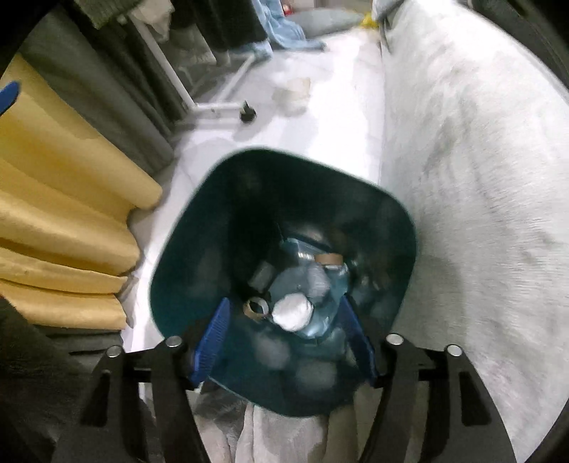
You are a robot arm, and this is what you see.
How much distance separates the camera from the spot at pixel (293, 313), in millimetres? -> 398 millimetres.
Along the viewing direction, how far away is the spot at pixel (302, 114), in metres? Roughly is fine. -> 0.57 metres.
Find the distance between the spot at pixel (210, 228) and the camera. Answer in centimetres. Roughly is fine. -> 25 centimetres.
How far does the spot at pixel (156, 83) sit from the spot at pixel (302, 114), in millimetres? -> 462 millimetres.
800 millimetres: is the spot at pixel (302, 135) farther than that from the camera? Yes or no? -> No.
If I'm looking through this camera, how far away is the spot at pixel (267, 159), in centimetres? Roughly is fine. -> 22 centimetres.
